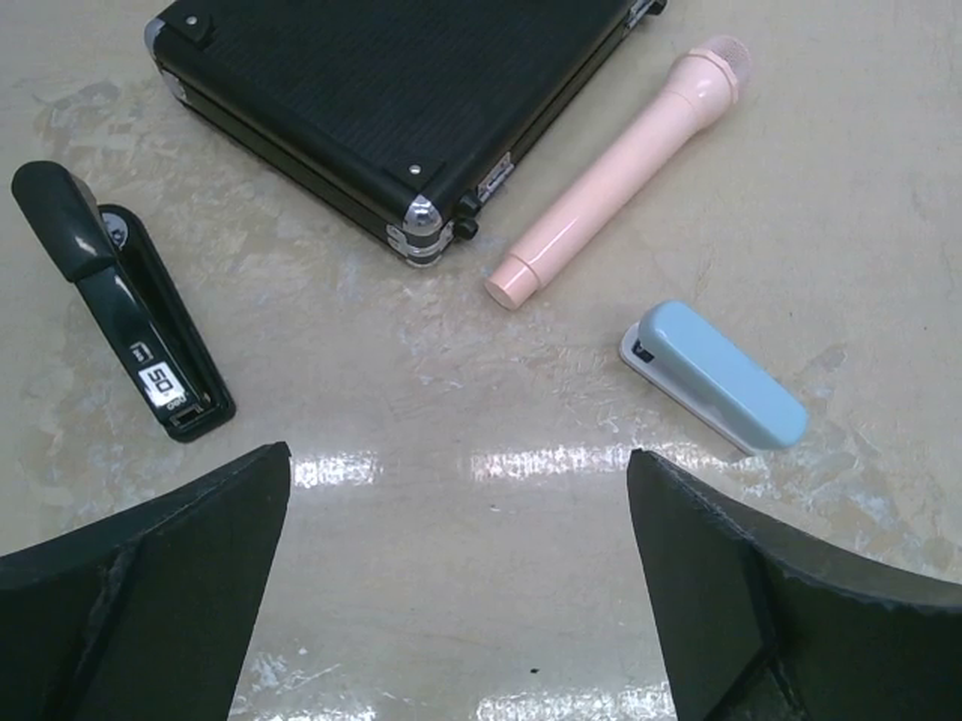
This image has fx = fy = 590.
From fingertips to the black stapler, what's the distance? 0.230 meters
